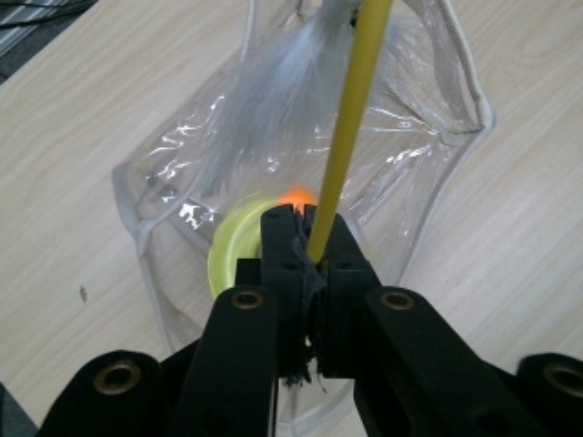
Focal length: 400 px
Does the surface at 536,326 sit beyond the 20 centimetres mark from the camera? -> Yes
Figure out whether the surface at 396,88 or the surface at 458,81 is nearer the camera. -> surface at 458,81
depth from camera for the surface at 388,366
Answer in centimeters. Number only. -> 6.4
